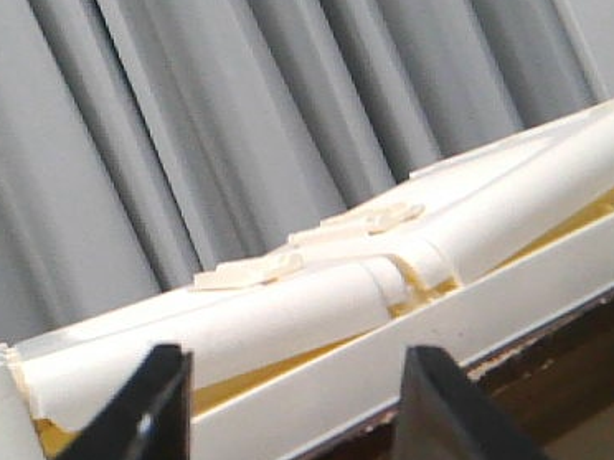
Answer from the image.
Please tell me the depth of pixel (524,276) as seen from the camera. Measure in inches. 13.2 in
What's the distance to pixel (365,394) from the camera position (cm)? 30.7 cm
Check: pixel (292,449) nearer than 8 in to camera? No
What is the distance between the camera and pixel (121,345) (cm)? 28.7 cm
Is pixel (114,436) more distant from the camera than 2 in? Yes
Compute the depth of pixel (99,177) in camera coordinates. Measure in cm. 80.1 cm
